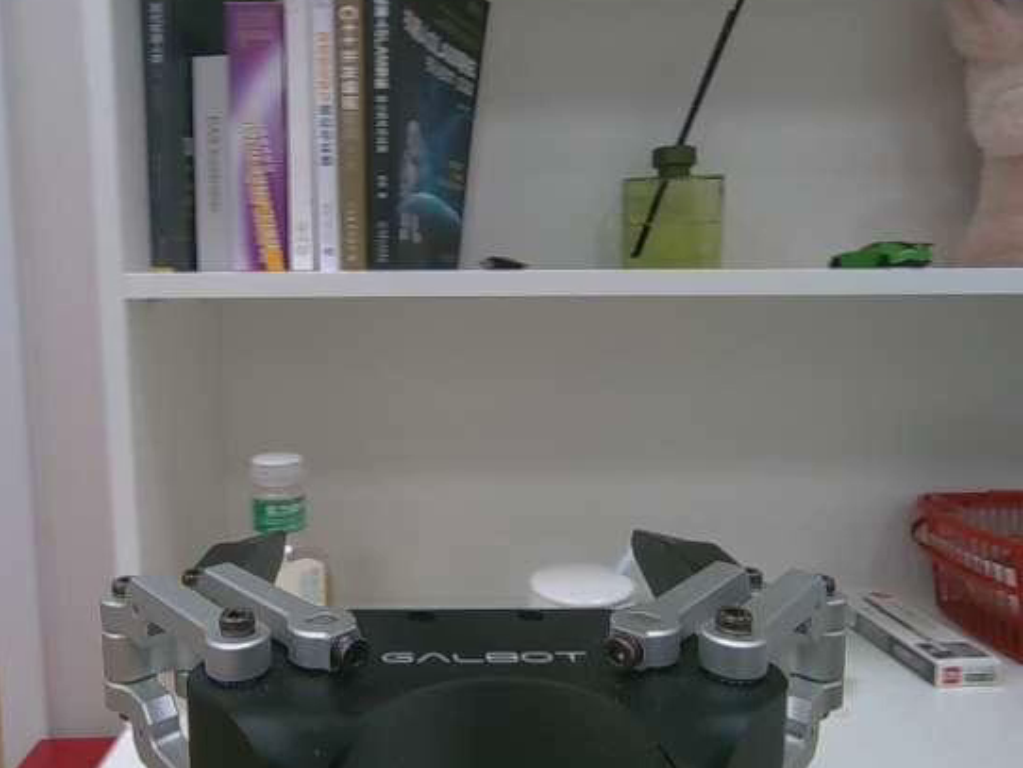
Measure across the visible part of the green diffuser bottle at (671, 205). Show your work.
Actual size ≈ 8.7 cm
Opposite edges: (623, 205), (721, 205)
Size in the image = 721 − 623 = 98 px
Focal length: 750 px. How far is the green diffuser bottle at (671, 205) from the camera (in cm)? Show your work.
Distance from the camera = focal length × actual size / size in the image = 750 × 8.7 / 98 = 66.6 cm
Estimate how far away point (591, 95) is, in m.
0.74
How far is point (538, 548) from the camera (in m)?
0.79
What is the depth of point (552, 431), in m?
0.78
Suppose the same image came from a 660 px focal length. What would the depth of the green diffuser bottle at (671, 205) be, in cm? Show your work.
Distance from the camera = focal length × actual size / size in the image = 660 × 8.7 / 98 = 58.6 cm
